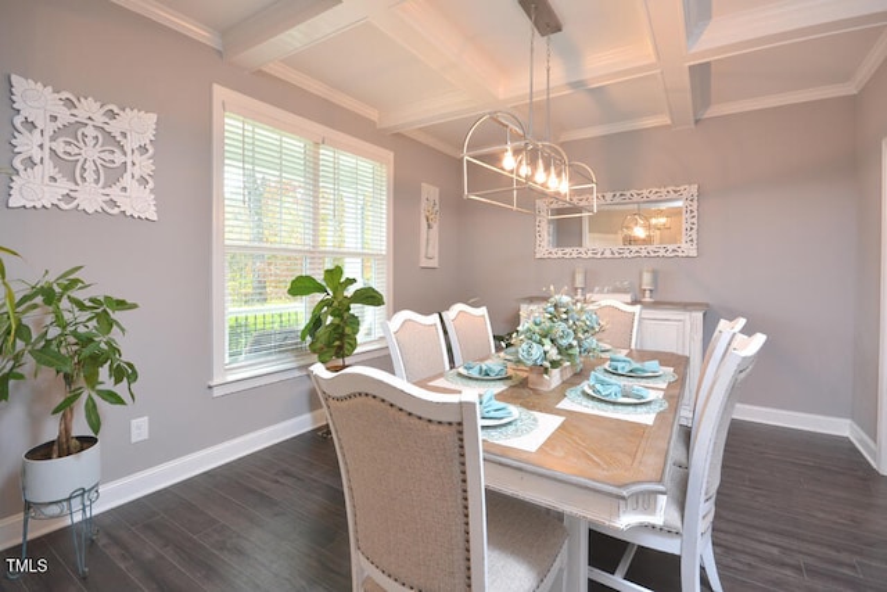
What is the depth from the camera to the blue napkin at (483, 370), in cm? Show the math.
Edges: (458, 369), (507, 369)
Real span across the view ≈ 23.7 cm
Apparent span = 507 - 458 = 49 px
Focal length ≈ 410 px
Distance = focal length · real span / apparent span = 410 · 23.7 / 49 = 198.3 cm
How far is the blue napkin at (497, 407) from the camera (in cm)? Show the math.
Edges: (479, 408), (511, 409)
Real span across the view ≈ 10.7 cm
Apparent span = √((511 - 479)² + (409 - 408)²) = 32 px
Distance = focal length · real span / apparent span = 410 · 10.7 / 32 = 137.1 cm
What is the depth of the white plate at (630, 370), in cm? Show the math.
Edges: (604, 368), (663, 371)
Real span across the view ≈ 28.0 cm
Apparent span = √((663 - 604)² + (371 - 368)²) = 59 px
Distance = focal length · real span / apparent span = 410 · 28.0 / 59 = 194.6 cm
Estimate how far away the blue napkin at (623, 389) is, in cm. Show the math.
Edges: (587, 380), (647, 401)
Real span across the view ≈ 25.0 cm
Apparent span = √((647 - 587)² + (401 - 380)²) = 64 px
Distance = focal length · real span / apparent span = 410 · 25.0 / 64 = 160.2 cm
